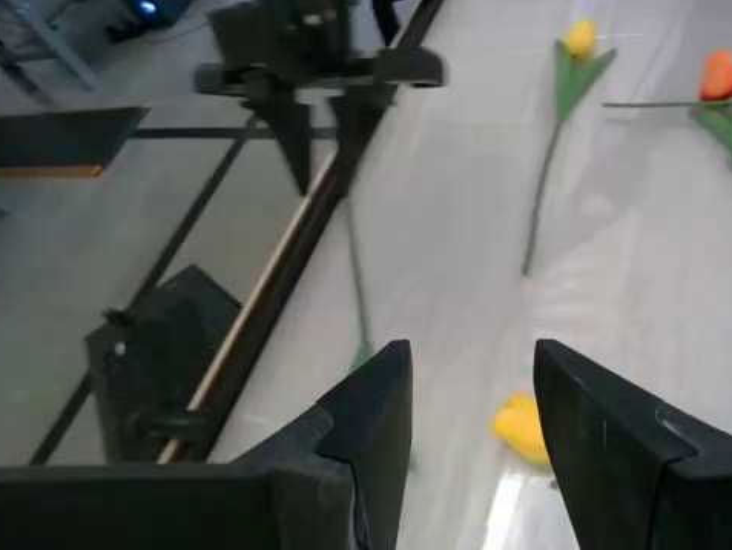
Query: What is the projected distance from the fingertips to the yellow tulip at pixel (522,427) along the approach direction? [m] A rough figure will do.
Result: 0.17 m or so.
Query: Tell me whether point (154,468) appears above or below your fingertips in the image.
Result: Point (154,468) appears below the fingertips in the image.
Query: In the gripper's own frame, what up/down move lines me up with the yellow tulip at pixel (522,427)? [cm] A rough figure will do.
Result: Move the gripper 14 cm down.
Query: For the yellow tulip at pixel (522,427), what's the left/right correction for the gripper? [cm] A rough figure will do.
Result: Something like 5 cm to the right.
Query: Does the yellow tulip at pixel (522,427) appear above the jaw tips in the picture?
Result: No.
